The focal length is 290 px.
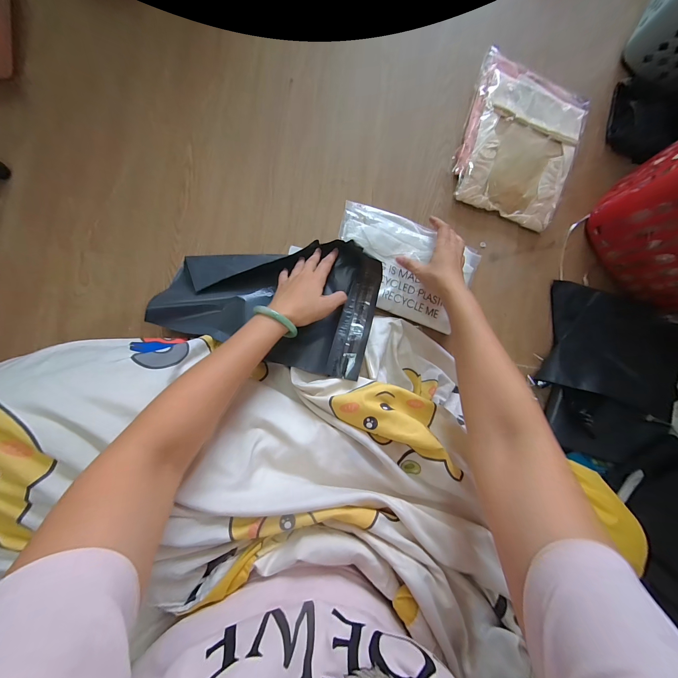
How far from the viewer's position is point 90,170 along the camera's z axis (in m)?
0.486

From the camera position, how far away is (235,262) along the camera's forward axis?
19.14 inches

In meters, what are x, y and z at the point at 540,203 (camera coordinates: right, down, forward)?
(0.398, -0.267, 0.562)

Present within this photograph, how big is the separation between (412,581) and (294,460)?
0.622 feet

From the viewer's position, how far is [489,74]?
0.554 meters

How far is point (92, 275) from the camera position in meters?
0.487

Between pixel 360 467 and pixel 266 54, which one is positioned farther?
pixel 266 54

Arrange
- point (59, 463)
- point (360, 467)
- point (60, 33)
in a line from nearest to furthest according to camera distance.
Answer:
point (59, 463)
point (360, 467)
point (60, 33)

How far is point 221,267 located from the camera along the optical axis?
18.81 inches

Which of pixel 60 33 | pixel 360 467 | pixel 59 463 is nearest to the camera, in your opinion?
pixel 59 463

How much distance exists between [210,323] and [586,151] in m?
0.829

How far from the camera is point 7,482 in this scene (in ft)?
0.889

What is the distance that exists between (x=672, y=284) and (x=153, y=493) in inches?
32.47

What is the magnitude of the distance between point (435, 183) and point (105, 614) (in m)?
0.686

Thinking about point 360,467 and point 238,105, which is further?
point 238,105

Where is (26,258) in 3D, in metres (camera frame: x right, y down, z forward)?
(-0.522, -0.135, 0.476)

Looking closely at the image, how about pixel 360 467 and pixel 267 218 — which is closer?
pixel 360 467

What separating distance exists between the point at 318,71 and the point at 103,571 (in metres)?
0.747

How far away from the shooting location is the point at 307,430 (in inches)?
15.52

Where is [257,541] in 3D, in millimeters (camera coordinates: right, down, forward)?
(-95, 237, 333)

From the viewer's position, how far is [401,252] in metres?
0.529

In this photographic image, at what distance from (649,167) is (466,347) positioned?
518 mm

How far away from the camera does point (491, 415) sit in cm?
31.1
